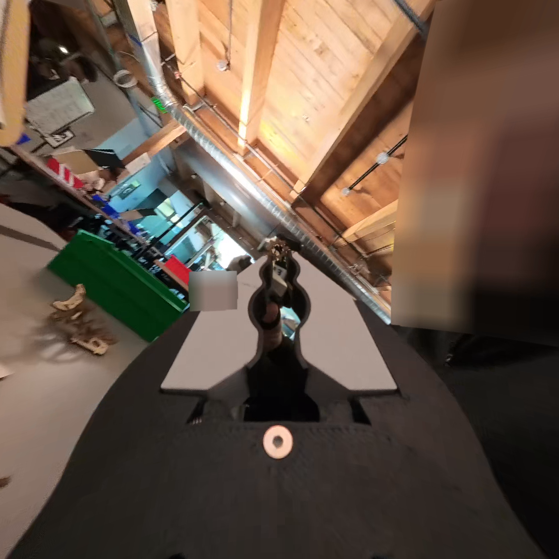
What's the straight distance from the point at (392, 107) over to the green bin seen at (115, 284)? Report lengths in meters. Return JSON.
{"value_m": 3.065}
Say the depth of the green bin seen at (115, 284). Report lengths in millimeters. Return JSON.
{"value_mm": 522}
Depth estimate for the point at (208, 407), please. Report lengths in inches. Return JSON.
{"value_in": 2.3}
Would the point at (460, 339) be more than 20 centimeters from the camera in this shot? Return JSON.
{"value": true}
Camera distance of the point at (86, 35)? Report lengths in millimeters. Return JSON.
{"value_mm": 4435}
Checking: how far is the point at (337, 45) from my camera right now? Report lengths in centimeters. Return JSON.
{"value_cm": 232.5}
